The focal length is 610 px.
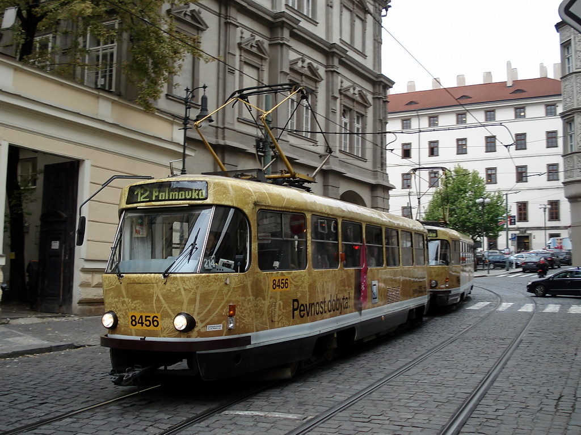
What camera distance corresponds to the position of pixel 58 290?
15281 millimetres

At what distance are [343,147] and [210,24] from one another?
9846mm

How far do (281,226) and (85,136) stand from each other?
883 centimetres

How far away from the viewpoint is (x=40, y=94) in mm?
14133

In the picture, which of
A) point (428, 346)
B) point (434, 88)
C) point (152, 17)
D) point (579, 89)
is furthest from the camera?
point (434, 88)

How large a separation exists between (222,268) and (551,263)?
161 ft

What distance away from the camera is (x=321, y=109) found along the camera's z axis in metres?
27.0

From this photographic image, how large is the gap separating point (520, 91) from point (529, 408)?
237 ft

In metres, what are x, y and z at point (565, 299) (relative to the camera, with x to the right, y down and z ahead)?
(11.26, 3.35, 25.00)

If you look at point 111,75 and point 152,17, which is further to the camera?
point 111,75

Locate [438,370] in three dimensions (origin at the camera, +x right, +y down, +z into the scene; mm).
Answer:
(2232, 2305, 9180)

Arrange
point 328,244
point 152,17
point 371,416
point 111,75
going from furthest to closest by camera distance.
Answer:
point 111,75 > point 152,17 > point 328,244 > point 371,416

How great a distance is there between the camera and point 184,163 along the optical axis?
16.0 metres

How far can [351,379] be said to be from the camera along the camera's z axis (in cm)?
859

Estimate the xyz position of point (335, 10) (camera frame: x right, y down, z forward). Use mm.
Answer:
(2071, -9630, 28375)

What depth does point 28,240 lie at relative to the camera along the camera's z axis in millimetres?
18453

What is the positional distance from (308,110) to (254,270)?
19547 mm

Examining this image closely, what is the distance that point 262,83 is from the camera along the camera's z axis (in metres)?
23.1

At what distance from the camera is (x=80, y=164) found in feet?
50.5

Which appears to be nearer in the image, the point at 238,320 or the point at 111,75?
the point at 238,320

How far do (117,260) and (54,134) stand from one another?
808cm

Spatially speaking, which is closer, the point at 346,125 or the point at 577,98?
the point at 346,125

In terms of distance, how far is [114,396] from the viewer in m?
7.40
